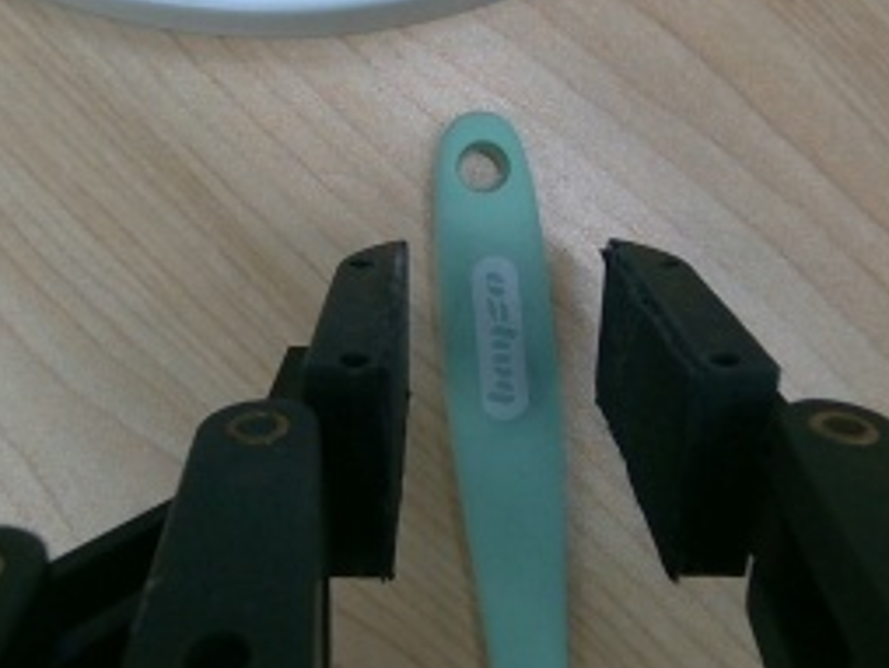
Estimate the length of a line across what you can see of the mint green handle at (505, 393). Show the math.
Real size ≈ 1.7 cm
Edge pixels: (451, 399), (559, 389)
Size in pixels = √((559 − 451)² + (399 − 389)²) = 108 px
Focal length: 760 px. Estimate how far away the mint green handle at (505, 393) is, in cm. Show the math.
Depth = focal length × real size ÷ size in pixels = 760 × 1.7 ÷ 108 = 12.0 cm
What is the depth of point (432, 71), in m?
0.122
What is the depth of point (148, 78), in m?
0.120
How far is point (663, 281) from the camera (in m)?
0.087
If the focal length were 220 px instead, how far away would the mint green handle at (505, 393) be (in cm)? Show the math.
Depth = focal length × real size ÷ size in pixels = 220 × 1.7 ÷ 108 = 3.5 cm
